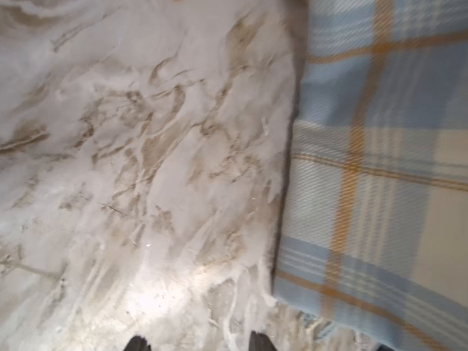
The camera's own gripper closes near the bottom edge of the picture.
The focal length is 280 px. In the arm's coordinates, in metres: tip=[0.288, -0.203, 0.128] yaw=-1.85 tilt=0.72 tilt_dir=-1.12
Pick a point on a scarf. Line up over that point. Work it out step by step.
Scarf: pixel (454, 147)
Spot straight below the gripper: (113, 271)
Offset right in the image: about 0.177 m
Offset up in the image: about 0.075 m
Image right, in the arm's axes = (cos(yaw), sin(yaw)) = (cos(-1.85), sin(-1.85)) = (-0.276, -0.961)
Image up, in the arm's axes = (-sin(yaw), cos(yaw)) = (0.961, -0.276)
Move = offset right * image right + offset up * image up = 0.177 * (-0.276, -0.961) + 0.075 * (0.961, -0.276) = (0.023, -0.191) m
Target = tip + move = (0.288, -0.203) + (0.023, -0.191) = (0.311, -0.394) m
Distance to move = sqrt(0.023^2 + (-0.191)^2) = 0.192 m
Lined up to begin with (within 0.02 m)? 0.192 >= 0.02, so no
